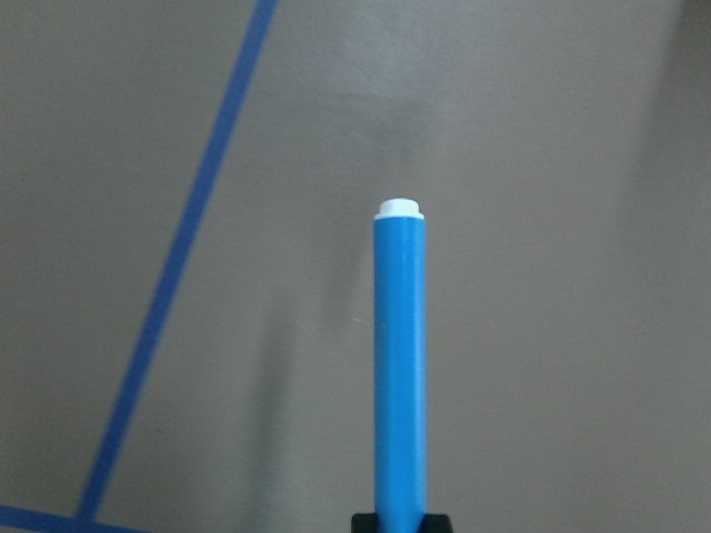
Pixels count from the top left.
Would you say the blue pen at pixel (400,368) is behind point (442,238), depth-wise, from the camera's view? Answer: No.
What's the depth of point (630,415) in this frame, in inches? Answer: Roughly 12.2 in from the viewpoint.
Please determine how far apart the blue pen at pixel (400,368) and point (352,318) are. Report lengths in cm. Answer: ~14.1 cm
